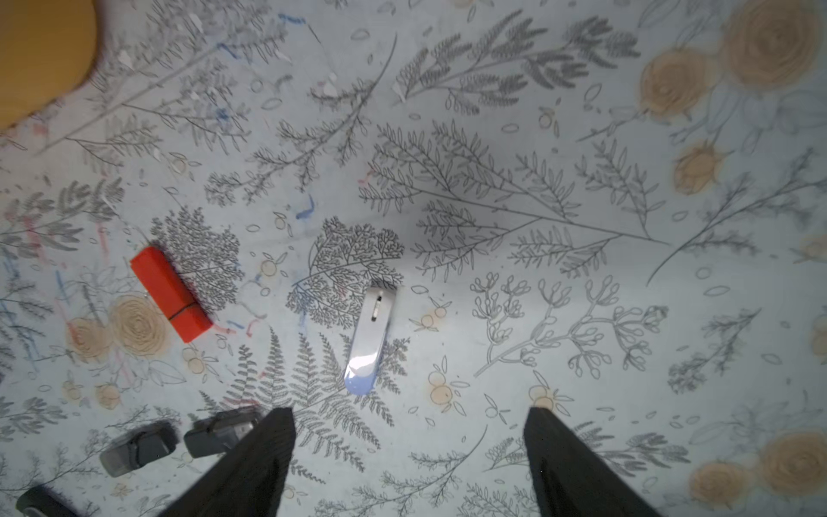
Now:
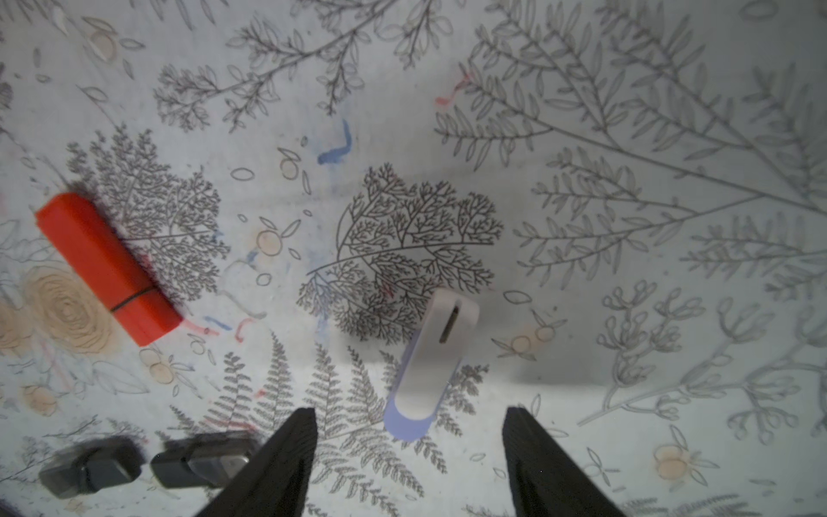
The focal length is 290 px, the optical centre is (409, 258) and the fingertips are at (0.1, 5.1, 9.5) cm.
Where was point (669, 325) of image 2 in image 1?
[513, 300]
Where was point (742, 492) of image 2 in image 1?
[595, 419]
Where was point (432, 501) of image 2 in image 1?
[386, 452]
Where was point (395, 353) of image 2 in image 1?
[349, 335]
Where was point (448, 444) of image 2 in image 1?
[392, 401]
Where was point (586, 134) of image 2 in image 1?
[439, 192]
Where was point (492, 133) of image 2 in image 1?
[390, 195]
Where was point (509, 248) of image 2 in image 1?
[409, 259]
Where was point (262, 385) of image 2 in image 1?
[264, 368]
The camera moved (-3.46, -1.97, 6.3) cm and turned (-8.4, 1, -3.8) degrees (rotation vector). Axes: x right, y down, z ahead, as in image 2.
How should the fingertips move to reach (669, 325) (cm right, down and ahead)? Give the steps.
Same point in image 1: (513, 300)
Lens distortion: small
With the camera's turn undone = (513, 300) rotated by (8.4, -1, 3.8) degrees = (505, 264)
Disparity in x = 505 − 669 = -164 px
Pixels from centre = 505 − 409 = 96 px
Depth = (focal length × move right − pixels from centre × move ahead) ÷ disparity = (290 × (-3.46) − 96 × 6.3) ÷ (-164) = (-1003.4 − 604.8) ÷ (-164) = -1608.2 ÷ (-164) = 9.8 cm
Right of the camera ≈ 8.8 cm
Down from the camera ≈ 2.1 cm
From the fingertips = (right, down, depth) − fingertips = (8.8, 2.1, 9.8) − (0.1, 5.1, 9.5) = (8.7, -3.0, 0.3) cm
Between the fingers? no
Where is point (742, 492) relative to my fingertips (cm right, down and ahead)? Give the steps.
Same point in image 1: (595, 419)
Lens distortion: small
With the camera's turn undone = (595, 419) rotated by (8.4, -1, 3.8) degrees = (567, 377)
Disparity in x = 567 − 742 = -175 px
Pixels from centre = 567 − 409 = 158 px
Depth = (focal length × move right − pixels from centre × move ahead) ÷ disparity = (290 × (-3.46) − 158 × 6.3) ÷ (-175) = (-1003.4 − 995.4) ÷ (-175) = -1998.8 ÷ (-175) = 11.4 cm
Right of the camera ≈ 13.1 cm
Down from the camera ≈ 8.6 cm
From the fingertips = (right, down, depth) − fingertips = (13.1, 8.6, 11.4) − (0.1, 5.1, 9.5) = (13.0, 3.5, 1.9) cm
Between the fingers? no
